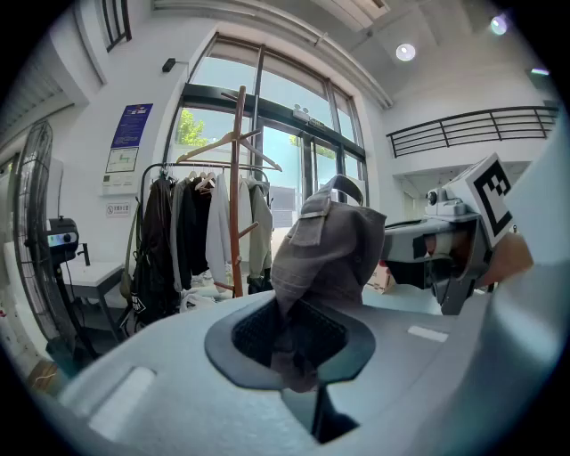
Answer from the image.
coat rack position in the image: (x=236, y=191)
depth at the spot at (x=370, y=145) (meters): 2.30
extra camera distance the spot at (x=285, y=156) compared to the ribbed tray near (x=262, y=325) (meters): not in the image
